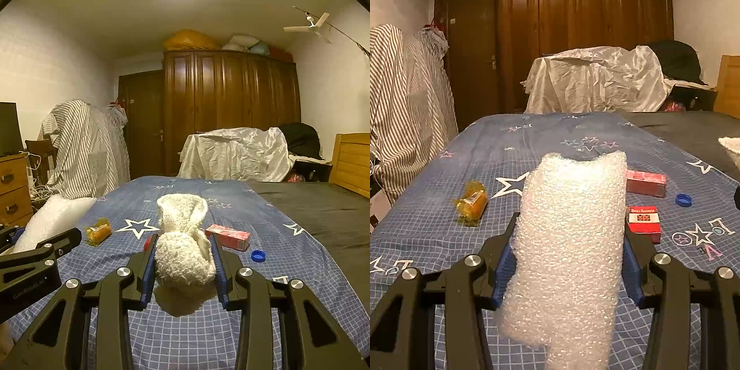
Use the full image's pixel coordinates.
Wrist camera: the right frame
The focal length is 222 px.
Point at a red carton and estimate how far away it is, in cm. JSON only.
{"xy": [646, 182], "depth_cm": 49.8}
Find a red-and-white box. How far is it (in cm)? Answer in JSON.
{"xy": [645, 222], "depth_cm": 35.6}
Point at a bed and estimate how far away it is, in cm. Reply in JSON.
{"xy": [429, 225], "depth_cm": 36.2}
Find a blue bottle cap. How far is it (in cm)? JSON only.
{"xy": [685, 199], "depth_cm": 46.6}
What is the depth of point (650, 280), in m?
0.07
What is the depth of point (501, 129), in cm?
99.7
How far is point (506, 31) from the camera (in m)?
1.78
